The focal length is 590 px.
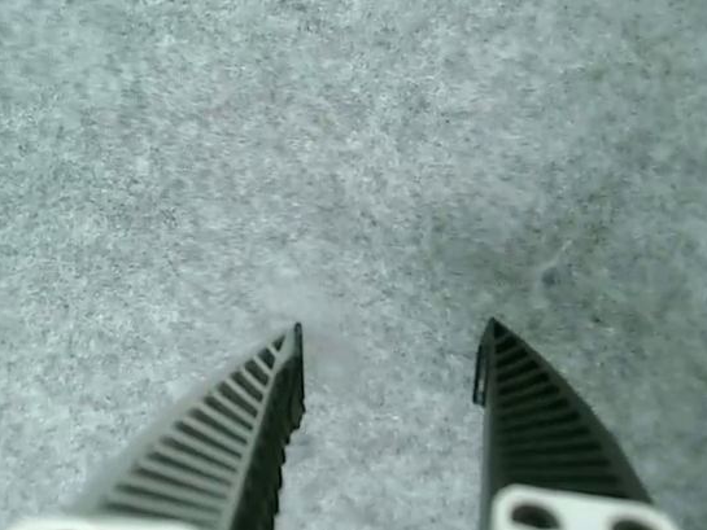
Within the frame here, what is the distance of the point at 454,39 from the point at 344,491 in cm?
14.8

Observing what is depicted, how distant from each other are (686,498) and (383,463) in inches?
3.93

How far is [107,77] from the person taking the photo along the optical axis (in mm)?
196

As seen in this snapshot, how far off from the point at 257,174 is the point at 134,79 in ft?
0.17

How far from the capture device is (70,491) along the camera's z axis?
20.0cm

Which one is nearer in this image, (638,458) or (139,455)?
(139,455)

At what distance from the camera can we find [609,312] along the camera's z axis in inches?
7.51

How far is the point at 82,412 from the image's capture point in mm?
199

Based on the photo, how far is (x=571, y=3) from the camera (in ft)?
0.60

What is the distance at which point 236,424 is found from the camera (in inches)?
3.78

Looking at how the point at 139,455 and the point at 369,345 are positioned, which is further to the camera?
the point at 369,345

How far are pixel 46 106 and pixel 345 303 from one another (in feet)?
0.40

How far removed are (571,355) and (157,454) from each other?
142 mm

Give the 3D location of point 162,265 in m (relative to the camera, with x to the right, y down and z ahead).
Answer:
(-0.063, 0.000, 0.196)

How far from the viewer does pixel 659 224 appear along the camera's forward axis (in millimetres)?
189

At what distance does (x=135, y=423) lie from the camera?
7.78 inches

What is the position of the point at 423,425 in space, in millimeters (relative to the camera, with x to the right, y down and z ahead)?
(22, 51, 190)

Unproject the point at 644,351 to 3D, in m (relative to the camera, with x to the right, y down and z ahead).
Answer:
(0.094, 0.028, 0.192)

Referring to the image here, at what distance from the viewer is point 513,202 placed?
0.612 ft

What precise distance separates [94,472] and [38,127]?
11.7cm

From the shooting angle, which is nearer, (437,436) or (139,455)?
(139,455)
